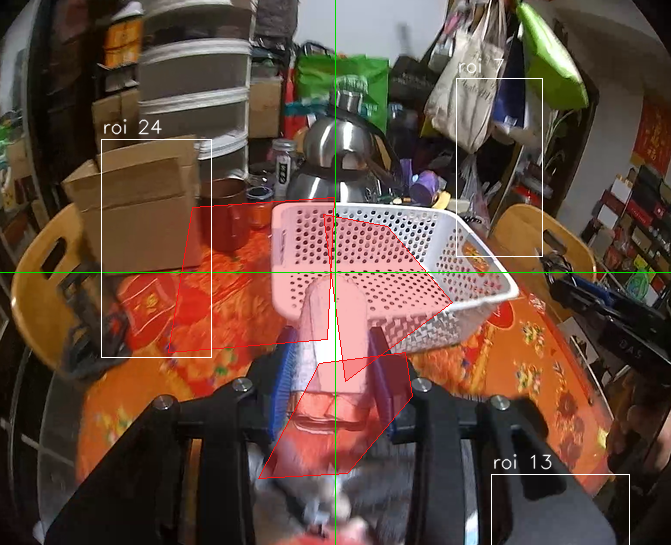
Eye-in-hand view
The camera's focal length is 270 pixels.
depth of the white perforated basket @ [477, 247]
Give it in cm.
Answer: Measured from the camera, the white perforated basket @ [477, 247] is 36.9 centimeters away.
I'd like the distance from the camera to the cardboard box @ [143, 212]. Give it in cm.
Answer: Along the camera's viewing axis, the cardboard box @ [143, 212] is 31.2 centimeters out.
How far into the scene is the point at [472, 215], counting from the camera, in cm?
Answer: Relative to the camera, the point at [472, 215] sits at a depth of 72.1 centimeters.
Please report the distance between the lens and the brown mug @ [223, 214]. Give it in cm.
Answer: The range from the camera to the brown mug @ [223, 214] is 41.0 centimeters.
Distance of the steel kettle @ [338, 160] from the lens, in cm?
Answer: The steel kettle @ [338, 160] is at a depth of 38.7 centimeters.
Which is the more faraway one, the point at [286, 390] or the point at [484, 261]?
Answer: Comparing the point at [484, 261] and the point at [286, 390], the more distant object is the point at [484, 261].
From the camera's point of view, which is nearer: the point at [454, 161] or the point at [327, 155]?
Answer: Depth-wise, of the point at [454, 161] and the point at [327, 155], the nearer is the point at [327, 155].
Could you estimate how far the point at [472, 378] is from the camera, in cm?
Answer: The distance from the camera to the point at [472, 378] is 32.9 centimeters.
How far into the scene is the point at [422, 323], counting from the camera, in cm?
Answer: The point at [422, 323] is at a depth of 26.9 centimeters.
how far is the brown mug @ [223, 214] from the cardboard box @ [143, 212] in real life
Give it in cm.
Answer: The estimated distance from the brown mug @ [223, 214] to the cardboard box @ [143, 212] is 13.8 centimeters.
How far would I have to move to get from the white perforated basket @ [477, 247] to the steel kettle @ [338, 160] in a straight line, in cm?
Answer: In the real scene, the white perforated basket @ [477, 247] and the steel kettle @ [338, 160] are separated by 25.3 centimeters, point to point.
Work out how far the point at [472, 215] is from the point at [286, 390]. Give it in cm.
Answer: The segment joining the point at [472, 215] and the point at [286, 390] has a length of 79.5 centimeters.
